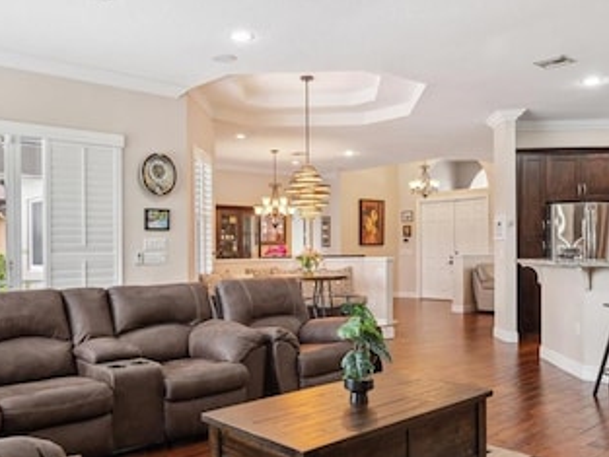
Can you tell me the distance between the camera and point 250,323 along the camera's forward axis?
4.65m

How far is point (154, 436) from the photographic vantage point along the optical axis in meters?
3.46

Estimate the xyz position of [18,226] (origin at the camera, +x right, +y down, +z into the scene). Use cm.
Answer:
(-238, 0, 498)

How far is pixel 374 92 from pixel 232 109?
1.73m

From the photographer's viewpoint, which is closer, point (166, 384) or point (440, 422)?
point (440, 422)

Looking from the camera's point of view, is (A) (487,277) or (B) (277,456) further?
(A) (487,277)

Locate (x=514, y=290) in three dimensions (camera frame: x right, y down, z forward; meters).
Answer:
(2.63, 0.80, 7.48)

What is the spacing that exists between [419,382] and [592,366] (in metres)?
2.89

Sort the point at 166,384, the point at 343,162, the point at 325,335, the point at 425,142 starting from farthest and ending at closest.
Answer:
the point at 343,162 > the point at 425,142 > the point at 325,335 > the point at 166,384

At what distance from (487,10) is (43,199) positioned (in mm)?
3749

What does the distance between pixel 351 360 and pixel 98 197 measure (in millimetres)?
3431

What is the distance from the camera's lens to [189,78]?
18.6 ft

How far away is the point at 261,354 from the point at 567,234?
4.97m

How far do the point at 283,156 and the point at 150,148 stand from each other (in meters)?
4.89

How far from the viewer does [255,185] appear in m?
12.7

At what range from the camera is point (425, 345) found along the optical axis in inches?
286

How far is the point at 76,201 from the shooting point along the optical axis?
17.2 feet

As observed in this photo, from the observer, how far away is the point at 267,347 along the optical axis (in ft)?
13.5

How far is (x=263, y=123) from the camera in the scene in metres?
7.87

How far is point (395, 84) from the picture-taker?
22.1 ft

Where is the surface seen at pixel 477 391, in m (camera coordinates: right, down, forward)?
(0.89, 0.84, 3.01)

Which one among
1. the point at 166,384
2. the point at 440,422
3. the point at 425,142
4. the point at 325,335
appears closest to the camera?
the point at 440,422

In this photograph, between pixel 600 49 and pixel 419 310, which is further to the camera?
pixel 419 310
